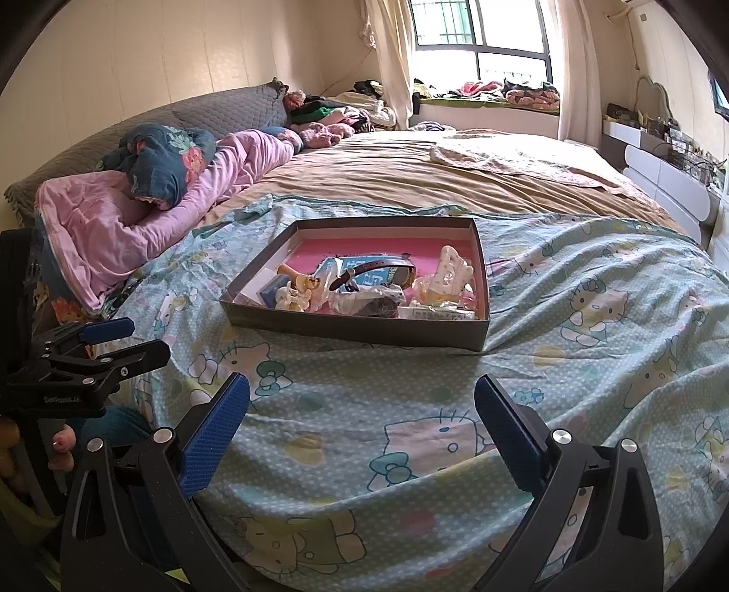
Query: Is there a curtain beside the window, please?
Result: Yes, there is.
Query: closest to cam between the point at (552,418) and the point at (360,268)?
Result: the point at (552,418)
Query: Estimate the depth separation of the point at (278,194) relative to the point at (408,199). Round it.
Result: 21 centimetres
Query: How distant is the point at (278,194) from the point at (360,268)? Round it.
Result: 63 centimetres
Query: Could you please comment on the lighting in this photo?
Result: Daylight comes in through the window, which looks very bright and washed out.
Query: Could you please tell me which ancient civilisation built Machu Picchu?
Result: The Inca civilisation.
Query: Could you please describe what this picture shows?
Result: A gripper's open jaws face a shallow box of assorted small items on a bed with a patterned blue-green sheet, while a second gripper is held at the left and a window lets in light at the back of the room.
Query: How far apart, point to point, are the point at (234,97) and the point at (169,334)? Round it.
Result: 196 centimetres
